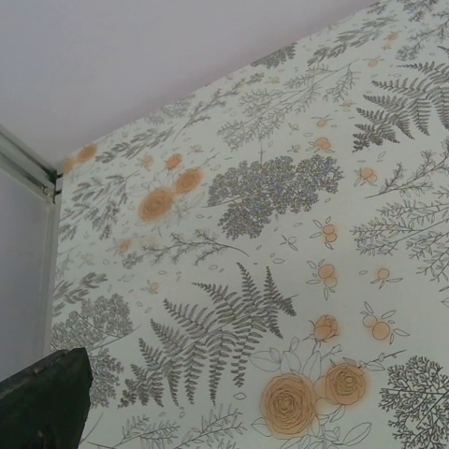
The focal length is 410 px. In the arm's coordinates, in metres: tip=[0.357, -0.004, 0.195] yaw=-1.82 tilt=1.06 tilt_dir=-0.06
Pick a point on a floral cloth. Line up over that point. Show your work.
Floral cloth: pixel (383, 208)
Where the gripper would land: (378, 445)
Offset right in the picture ≈ 0.029 m
Offset up in the picture ≈ 0.166 m
Picture right, in the arm's axes = (cos(yaw), sin(yaw)) = (cos(-1.82), sin(-1.82)) = (-0.247, -0.969)
Picture up, in the arm's axes = (-sin(yaw), cos(yaw)) = (0.969, -0.247)
Move = offset right × picture right + offset up × picture up = 0.029 × (-0.247, -0.969) + 0.166 × (0.969, -0.247) = (0.154, -0.069) m
Goal = tip + move = (0.357, -0.004) + (0.154, -0.069) = (0.511, -0.073) m
Length of the move = √(0.154² + (-0.069)²) = 0.169 m
Lined up to begin with (within 0.02 m)? 0.169 ≥ 0.02, so no
